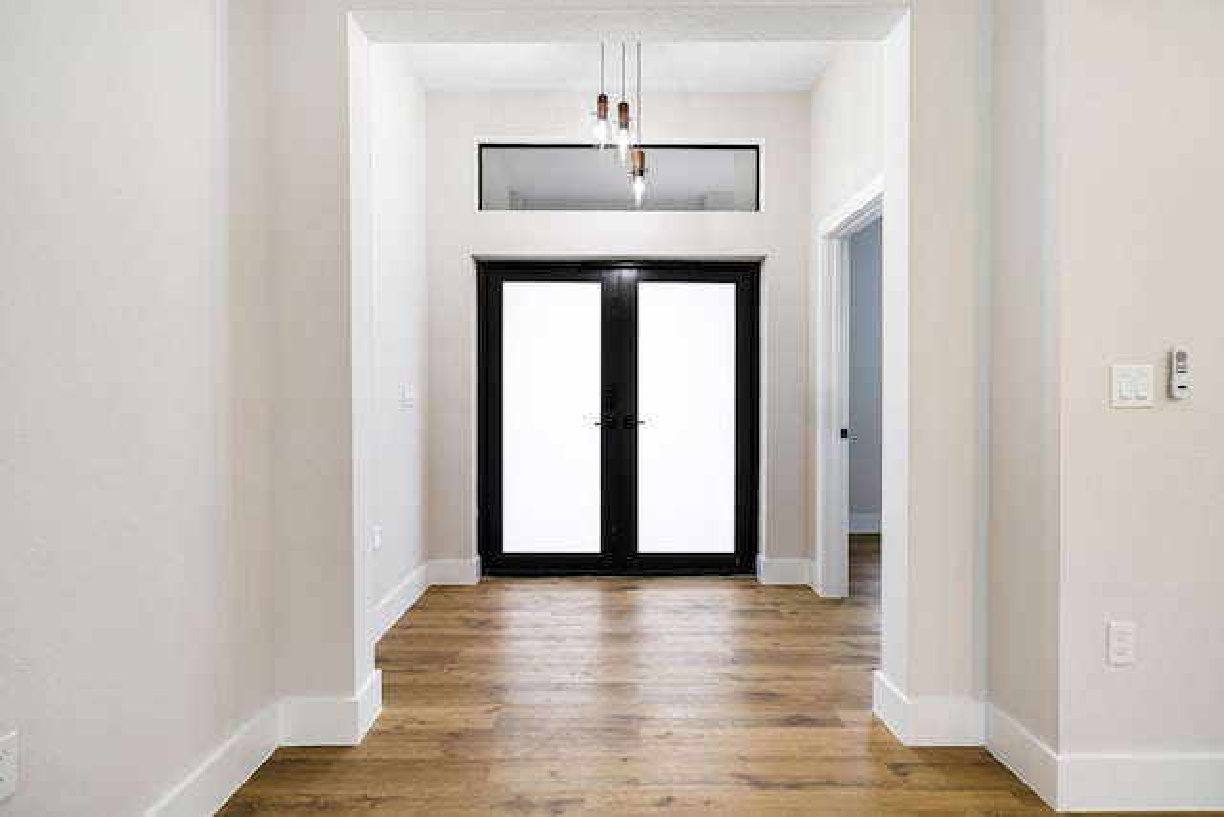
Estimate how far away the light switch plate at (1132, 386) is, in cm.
190.8
